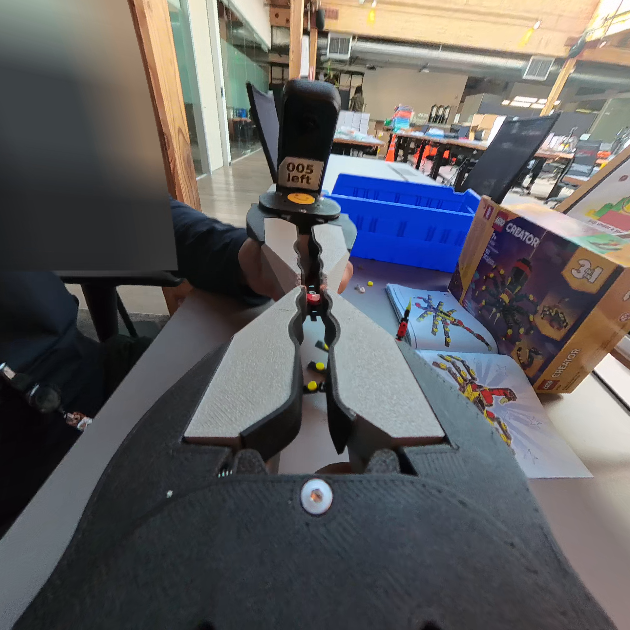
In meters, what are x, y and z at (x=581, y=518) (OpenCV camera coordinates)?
(0.183, 0.140, 0.181)

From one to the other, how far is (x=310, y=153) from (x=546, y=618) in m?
0.27

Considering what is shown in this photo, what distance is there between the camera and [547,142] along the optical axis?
14.114 feet

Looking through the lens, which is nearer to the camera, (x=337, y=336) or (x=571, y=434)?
(x=337, y=336)

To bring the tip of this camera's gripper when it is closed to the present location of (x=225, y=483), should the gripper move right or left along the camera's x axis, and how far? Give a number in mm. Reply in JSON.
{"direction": "left", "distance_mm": 17}

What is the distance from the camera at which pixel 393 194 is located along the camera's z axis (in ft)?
1.92

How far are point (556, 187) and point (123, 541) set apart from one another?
616.2cm

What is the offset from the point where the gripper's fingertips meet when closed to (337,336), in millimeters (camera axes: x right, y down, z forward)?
(9, 22, -54)

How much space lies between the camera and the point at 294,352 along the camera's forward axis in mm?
91

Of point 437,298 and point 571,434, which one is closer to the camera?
point 571,434

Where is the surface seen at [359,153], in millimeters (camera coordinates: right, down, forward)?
(536, -1938, 3164)

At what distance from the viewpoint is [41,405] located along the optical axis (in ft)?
0.85

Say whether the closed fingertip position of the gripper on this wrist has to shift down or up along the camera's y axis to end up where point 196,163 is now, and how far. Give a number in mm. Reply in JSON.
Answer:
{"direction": "up", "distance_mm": 2391}

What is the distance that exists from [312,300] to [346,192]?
0.54 m

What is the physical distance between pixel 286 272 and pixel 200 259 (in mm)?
214

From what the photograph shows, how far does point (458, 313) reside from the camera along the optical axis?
357 mm

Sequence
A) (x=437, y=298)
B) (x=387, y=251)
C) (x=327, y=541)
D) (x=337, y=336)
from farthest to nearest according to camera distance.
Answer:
(x=387, y=251)
(x=437, y=298)
(x=337, y=336)
(x=327, y=541)

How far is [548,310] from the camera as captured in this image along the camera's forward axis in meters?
0.24

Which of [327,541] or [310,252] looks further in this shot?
[310,252]

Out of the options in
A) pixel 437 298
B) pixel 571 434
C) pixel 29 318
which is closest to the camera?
pixel 571 434

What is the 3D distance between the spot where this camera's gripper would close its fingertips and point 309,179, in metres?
0.15

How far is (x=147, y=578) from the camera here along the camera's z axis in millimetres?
40

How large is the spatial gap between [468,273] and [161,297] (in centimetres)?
164.7

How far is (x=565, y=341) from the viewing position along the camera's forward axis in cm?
22.6

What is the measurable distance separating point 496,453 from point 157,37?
1218 mm

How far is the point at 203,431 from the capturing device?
0.07m

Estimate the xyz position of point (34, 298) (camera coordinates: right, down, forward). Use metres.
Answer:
(-0.292, -0.018, 0.275)
